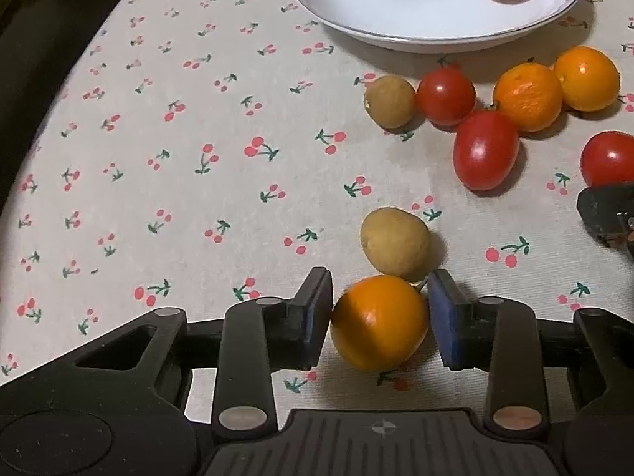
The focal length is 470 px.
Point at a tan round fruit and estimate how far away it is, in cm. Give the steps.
Pixel: (396, 240)
Edge pixels: (361, 244), (431, 242)
Size in the image = √((431 - 361)² + (244 - 242)²) = 70 px
Physical size ≈ 2.7 cm
Distance = focal length × physical size / size in the image = 470 × 2.7 / 70 = 18.1 cm
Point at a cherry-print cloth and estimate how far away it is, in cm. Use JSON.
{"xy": [209, 155], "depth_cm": 23.9}
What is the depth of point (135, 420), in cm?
5.5
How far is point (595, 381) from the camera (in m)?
0.073
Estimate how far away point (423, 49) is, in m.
0.233
